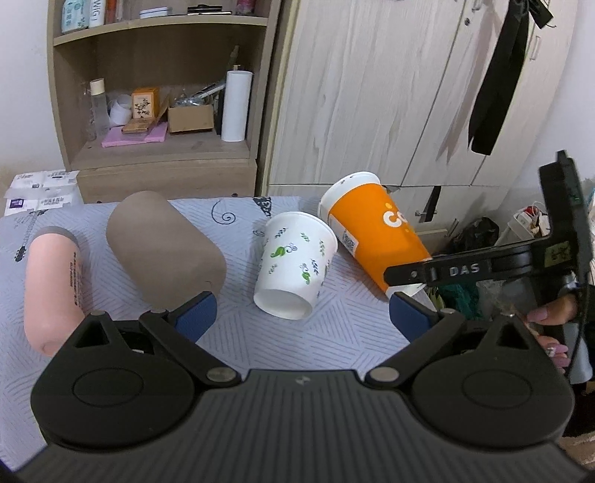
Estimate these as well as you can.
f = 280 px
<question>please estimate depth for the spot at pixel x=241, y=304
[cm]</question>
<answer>24.9</answer>
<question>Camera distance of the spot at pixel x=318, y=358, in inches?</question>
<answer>8.8</answer>
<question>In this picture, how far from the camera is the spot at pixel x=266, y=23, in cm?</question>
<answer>43.2</answer>
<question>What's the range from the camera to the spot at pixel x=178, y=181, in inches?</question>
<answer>23.0</answer>
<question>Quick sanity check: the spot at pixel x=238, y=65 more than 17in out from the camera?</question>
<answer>yes</answer>
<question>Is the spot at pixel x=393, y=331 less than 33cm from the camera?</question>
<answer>yes</answer>
